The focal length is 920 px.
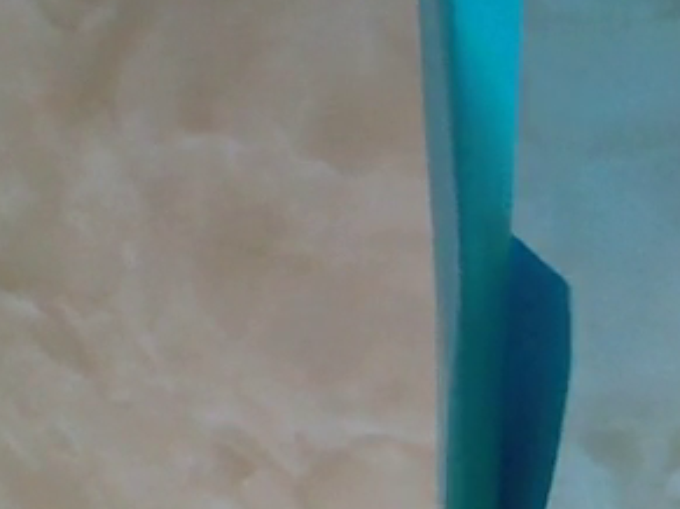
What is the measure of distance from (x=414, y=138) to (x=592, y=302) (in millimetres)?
45

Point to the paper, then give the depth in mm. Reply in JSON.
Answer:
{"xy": [473, 122], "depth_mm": 59}

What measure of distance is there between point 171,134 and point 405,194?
6.5 centimetres

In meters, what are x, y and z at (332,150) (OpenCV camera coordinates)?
(-0.001, -0.020, 0.183)

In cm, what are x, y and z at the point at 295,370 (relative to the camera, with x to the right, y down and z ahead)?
(-0.9, 2.5, 20.2)

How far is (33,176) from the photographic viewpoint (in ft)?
0.815

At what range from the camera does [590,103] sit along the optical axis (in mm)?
146

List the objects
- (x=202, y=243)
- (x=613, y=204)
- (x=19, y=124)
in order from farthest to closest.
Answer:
(x=19, y=124) > (x=202, y=243) > (x=613, y=204)

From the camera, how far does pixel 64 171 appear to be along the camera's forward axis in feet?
0.787

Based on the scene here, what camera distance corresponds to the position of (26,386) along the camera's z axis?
271mm

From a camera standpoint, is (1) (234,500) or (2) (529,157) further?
(1) (234,500)

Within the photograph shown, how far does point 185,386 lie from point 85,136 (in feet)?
0.215

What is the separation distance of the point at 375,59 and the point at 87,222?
0.100 m

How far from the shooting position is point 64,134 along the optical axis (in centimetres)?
23.7

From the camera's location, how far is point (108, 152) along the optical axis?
0.228 m

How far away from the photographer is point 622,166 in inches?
5.70

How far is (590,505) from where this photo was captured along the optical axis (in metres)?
0.161

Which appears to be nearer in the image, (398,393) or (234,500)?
(398,393)
